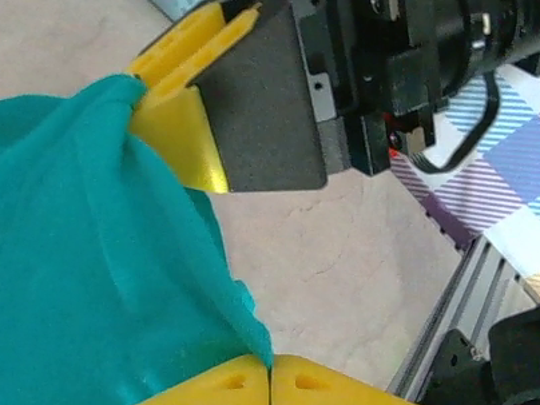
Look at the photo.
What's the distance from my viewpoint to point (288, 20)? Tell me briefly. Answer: Relative to the camera, point (288, 20) sits at a depth of 5.7 in.
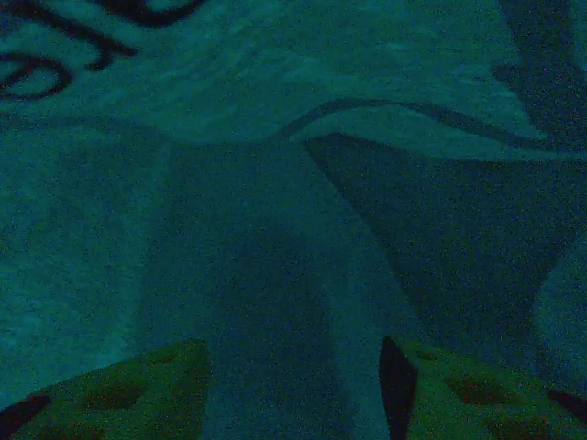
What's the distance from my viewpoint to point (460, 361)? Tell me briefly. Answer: Relative to the camera, point (460, 361) sits at a depth of 2.9 in.
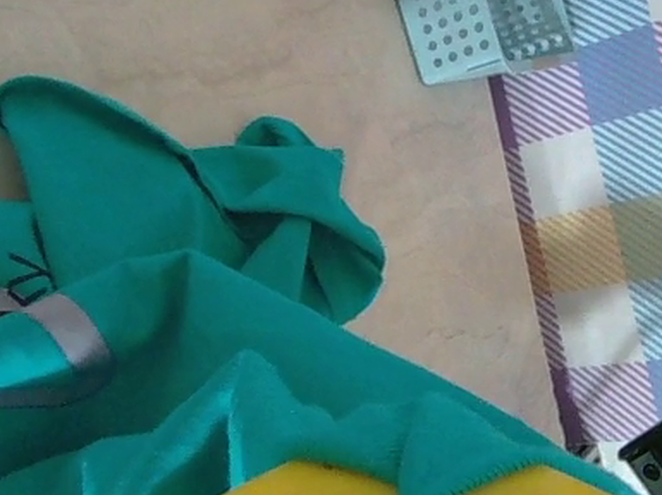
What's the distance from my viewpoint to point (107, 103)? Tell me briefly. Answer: Relative to the camera, point (107, 103) sits at a depth of 11.8 in.
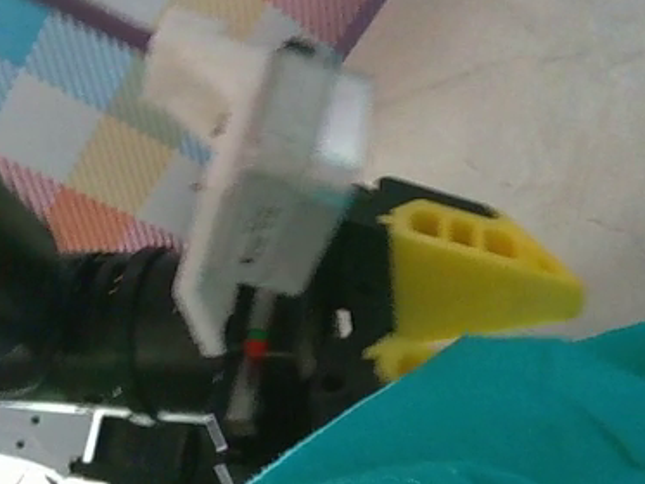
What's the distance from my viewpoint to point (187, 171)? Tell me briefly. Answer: Relative to the camera, point (187, 171) sits at a depth of 28.7 in.
